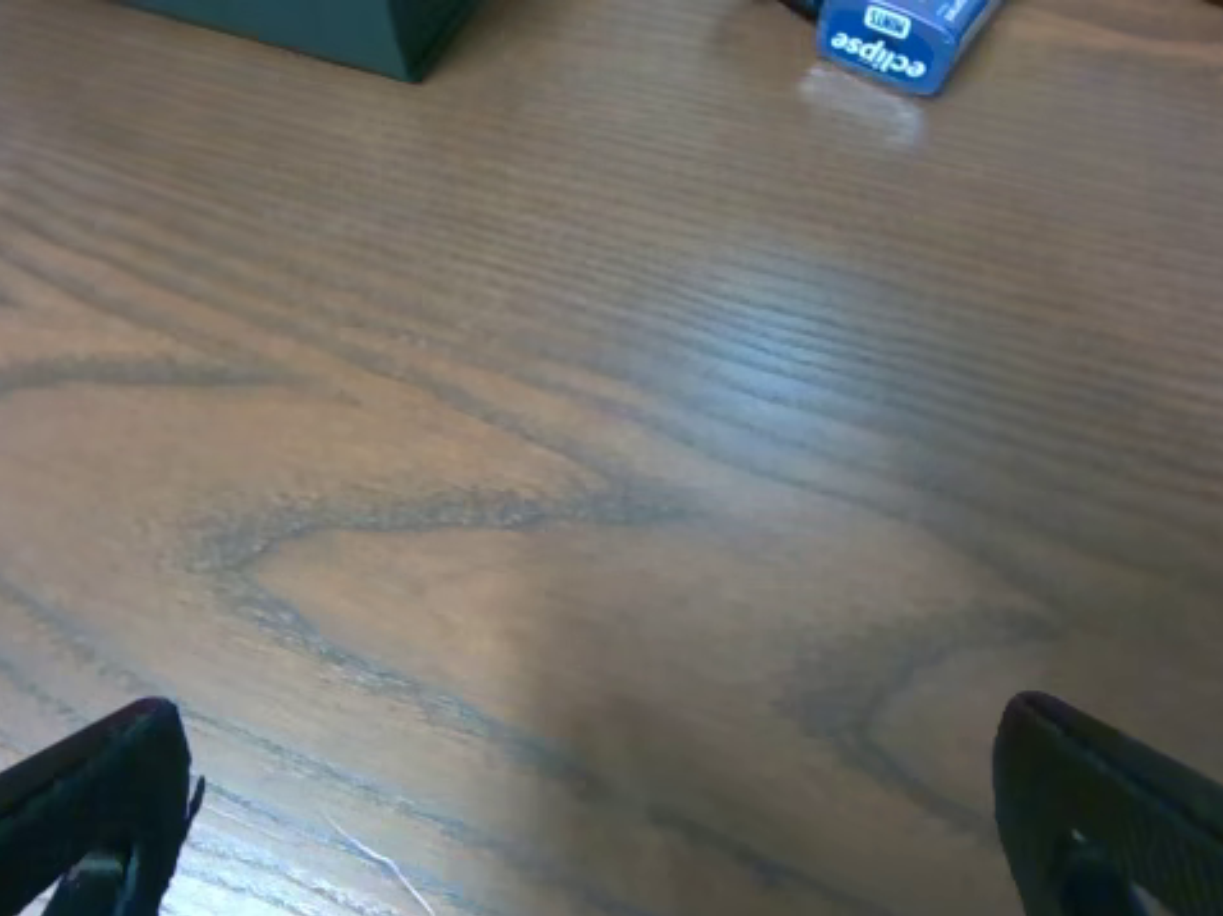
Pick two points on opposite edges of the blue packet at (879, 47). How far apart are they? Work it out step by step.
True span ~ 4.1 cm
Endpoints: (820, 47), (965, 47)
Span in the image = 965 - 820 = 145 px
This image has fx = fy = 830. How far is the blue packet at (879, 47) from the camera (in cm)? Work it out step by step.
Distance from the camera = focal length * true span / span in the image = 830 * 4.1 / 145 = 23.5 cm
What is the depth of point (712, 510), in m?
0.191
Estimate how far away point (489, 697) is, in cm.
17.6
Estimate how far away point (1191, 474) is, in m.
0.190
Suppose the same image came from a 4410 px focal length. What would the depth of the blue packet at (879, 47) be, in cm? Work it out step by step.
Distance from the camera = focal length * true span / span in the image = 4410 * 4.1 / 145 = 124.7 cm
